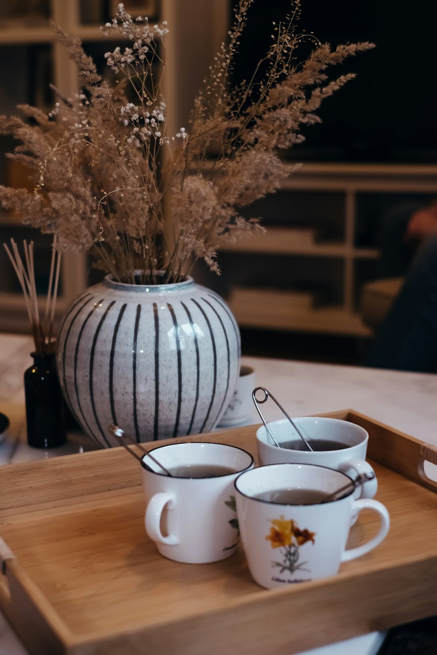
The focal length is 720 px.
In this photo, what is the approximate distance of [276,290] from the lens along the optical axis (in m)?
3.48

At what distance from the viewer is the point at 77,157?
0.85m

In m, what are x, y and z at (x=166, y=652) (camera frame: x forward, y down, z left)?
(0.46, 0.21, 0.03)

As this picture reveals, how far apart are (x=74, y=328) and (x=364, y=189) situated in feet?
8.46

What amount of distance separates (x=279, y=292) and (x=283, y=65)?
2709mm

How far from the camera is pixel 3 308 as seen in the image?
3748 millimetres

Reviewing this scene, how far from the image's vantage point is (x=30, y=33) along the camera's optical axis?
131 inches

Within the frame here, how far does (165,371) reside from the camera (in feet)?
2.60

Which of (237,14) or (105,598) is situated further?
(237,14)

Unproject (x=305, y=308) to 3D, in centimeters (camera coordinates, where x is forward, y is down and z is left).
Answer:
(340, -9, -41)

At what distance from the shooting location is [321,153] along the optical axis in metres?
3.36

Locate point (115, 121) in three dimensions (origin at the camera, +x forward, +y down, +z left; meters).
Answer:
(0.76, -0.22, 0.11)

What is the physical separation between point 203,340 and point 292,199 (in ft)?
9.92

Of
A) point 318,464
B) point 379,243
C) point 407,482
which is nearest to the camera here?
point 318,464

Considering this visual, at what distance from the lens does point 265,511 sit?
0.52 metres

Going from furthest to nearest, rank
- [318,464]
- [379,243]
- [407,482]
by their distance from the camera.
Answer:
[379,243] > [407,482] > [318,464]

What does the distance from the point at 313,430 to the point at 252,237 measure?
8.78 ft

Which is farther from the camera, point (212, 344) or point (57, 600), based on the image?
point (212, 344)

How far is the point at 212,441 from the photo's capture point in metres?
0.82

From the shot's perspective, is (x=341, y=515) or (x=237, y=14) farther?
(x=237, y=14)

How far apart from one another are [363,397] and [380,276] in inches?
82.5

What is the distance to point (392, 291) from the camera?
273 cm

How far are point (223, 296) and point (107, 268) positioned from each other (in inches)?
113
